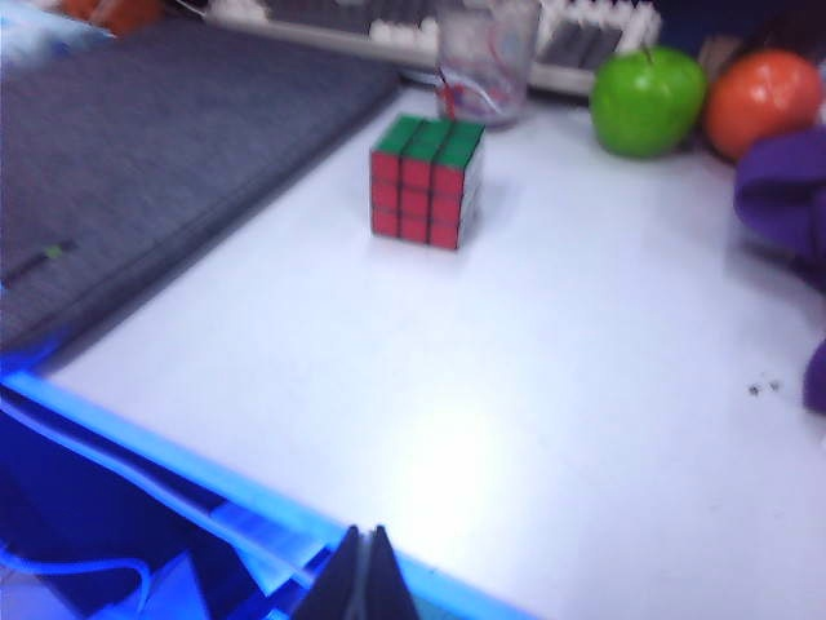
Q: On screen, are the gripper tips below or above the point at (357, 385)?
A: below
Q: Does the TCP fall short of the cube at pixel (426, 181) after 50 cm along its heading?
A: no
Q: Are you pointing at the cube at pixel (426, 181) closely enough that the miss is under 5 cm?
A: yes
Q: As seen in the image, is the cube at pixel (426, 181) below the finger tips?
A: no
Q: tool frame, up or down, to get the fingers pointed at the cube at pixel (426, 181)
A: down
